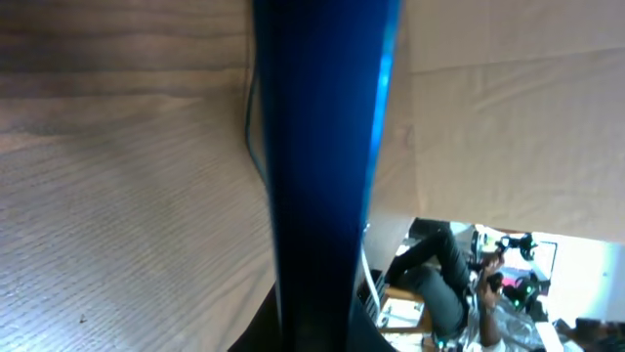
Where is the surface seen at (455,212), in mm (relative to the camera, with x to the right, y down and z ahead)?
(388, 100, 875)

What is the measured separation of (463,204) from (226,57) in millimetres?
766

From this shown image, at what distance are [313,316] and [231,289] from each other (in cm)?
26.5

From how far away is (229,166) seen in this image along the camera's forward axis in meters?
0.292

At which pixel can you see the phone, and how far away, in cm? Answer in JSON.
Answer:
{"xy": [322, 146], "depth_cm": 4.8}

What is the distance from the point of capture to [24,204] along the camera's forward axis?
0.166 m

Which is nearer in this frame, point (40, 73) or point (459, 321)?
point (40, 73)

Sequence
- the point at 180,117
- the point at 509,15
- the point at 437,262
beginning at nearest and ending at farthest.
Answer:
the point at 180,117, the point at 509,15, the point at 437,262

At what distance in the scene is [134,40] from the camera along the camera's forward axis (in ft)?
0.692

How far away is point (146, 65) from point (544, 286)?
2.530 m

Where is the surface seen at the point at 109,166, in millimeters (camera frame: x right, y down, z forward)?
(-132, -6, 202)

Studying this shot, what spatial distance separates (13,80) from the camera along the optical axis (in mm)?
160

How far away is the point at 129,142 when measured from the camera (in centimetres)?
21.2

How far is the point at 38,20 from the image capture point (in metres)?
0.167

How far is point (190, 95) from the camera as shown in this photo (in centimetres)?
25.2

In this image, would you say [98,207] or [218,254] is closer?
[98,207]

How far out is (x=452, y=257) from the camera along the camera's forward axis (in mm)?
1933

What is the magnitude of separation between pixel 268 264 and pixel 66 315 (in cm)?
19.0
